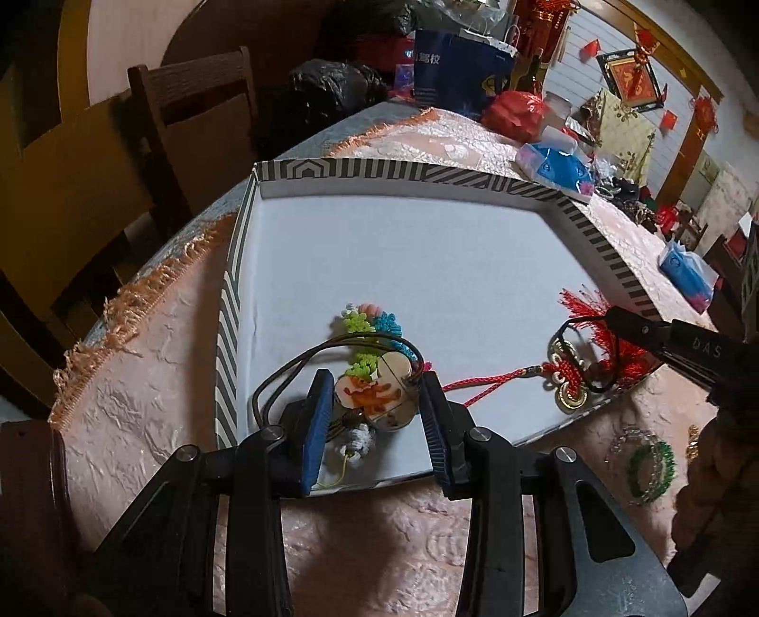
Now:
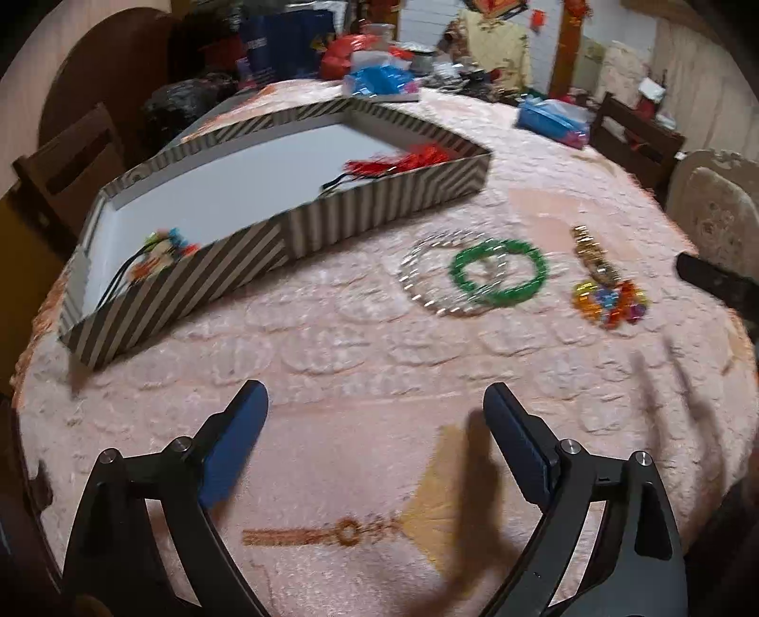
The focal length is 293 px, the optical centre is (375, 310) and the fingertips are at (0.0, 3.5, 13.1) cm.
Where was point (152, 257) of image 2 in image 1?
[384, 382]
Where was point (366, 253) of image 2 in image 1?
[589, 438]
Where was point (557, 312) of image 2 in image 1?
[665, 512]
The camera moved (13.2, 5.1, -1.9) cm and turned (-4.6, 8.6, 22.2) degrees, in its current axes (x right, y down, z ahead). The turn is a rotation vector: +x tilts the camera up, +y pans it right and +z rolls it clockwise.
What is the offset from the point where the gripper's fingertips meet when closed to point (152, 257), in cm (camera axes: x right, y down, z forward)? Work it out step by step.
Match in image 1: (384, 382)
Lens distortion: too large to triangulate
Depth by eye ≈ 14.0 cm
Right of the camera ≈ -13.7 cm
Down from the camera ≈ -3.2 cm
From the fingertips = (right, down, depth) − fingertips = (-13.7, -3.2, 14.0) − (0.0, 3.5, 13.1) = (-13.7, -6.7, 0.9) cm
Between the fingers? no
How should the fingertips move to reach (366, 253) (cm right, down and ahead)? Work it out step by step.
Match in image 1: (589, 438)
Lens distortion: too large to triangulate
Depth by eye ≈ 17.2 cm
Right of the camera = (x − centre x) × depth / focal length = (366 − 375) × 17.2 / 293 = -0.5 cm
Down from the camera = (y − centre y) × depth / focal length = (253 − 310) × 17.2 / 293 = -3.3 cm
From the fingertips = (right, down, depth) − fingertips = (-0.5, -3.3, 17.2) − (0.0, 3.5, 13.1) = (-0.5, -6.8, 4.1) cm
Between the fingers? no
